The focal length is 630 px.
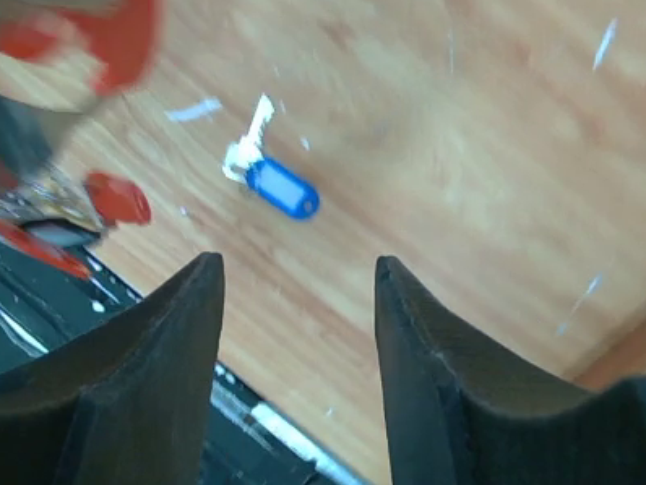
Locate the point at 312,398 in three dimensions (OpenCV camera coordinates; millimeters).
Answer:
(-7, 94, 394)

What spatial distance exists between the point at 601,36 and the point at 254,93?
21.0cm

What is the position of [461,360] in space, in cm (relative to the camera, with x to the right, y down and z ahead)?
(1.9, 1.6, 8.7)

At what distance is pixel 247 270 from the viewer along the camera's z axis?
1.279 feet

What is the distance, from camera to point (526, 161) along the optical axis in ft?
1.223

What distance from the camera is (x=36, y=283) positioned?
0.399m

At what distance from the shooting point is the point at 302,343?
391 millimetres

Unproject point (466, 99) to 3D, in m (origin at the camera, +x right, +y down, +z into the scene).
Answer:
(0.086, -0.086, 0.372)

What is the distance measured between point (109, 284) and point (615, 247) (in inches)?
12.14

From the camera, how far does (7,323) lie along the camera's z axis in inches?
15.78

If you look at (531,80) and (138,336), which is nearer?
(138,336)

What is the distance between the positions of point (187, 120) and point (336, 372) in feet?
0.586

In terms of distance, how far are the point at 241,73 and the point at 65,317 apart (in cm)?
18.7

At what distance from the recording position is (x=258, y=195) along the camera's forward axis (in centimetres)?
38.5

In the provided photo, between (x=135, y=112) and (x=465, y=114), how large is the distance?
202mm

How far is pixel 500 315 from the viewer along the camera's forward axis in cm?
38.1

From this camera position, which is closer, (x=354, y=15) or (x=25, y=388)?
(x=25, y=388)

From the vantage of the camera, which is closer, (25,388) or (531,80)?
(25,388)

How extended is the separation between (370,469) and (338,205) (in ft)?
0.531

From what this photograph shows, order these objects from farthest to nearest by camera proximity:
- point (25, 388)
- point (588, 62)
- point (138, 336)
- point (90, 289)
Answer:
point (90, 289) → point (588, 62) → point (138, 336) → point (25, 388)

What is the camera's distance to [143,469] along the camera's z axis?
8.7 cm

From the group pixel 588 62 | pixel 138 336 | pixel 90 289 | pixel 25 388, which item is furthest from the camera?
pixel 90 289

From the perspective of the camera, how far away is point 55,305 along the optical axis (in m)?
0.400
